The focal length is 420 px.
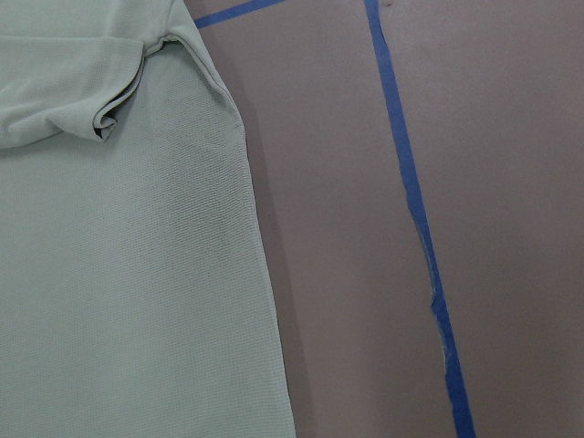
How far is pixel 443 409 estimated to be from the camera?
0.809ft

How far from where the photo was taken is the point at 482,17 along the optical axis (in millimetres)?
293

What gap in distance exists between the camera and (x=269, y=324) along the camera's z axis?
27.5 centimetres

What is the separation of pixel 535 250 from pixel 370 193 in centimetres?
10.5

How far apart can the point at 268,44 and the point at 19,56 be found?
0.823ft

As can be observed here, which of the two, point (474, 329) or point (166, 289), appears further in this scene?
point (166, 289)

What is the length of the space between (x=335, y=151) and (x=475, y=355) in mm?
158

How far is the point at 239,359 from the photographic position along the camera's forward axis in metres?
0.278

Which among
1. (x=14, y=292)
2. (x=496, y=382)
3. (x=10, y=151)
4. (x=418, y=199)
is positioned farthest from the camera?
(x=10, y=151)

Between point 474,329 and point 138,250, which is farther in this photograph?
point 138,250

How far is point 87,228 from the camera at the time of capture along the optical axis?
1.100ft

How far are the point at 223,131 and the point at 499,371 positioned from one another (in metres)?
0.245

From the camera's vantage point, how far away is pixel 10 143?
36.6 centimetres

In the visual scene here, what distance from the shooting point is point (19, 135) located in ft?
1.183

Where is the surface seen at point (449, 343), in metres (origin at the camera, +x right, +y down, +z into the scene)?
(0.094, 0.076, 0.254)

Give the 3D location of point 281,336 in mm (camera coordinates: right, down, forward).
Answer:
(-8, 79, 280)

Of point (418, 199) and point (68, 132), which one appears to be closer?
point (418, 199)

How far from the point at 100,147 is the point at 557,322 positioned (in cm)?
35.1

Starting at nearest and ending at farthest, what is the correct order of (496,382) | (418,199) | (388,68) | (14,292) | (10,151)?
(496,382) < (418,199) < (388,68) < (14,292) < (10,151)

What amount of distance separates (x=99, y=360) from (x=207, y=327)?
89mm

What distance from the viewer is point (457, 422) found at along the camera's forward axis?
0.799 feet

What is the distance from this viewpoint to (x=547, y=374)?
23.8 cm

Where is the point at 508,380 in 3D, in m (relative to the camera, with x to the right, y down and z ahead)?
(0.124, 0.093, 0.242)
